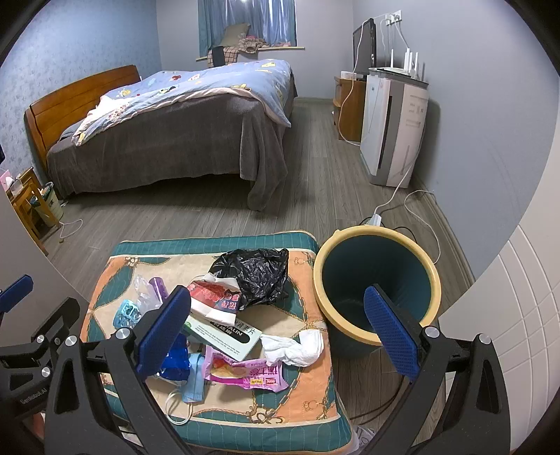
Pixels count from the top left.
the spot at <123, 263> or the spot at <309, 188> in front = The spot at <123, 263>.
the spot at <272, 337> or the spot at <118, 281> in front = The spot at <272, 337>.
the spot at <140, 74> or the spot at <367, 85> in front = The spot at <367, 85>.
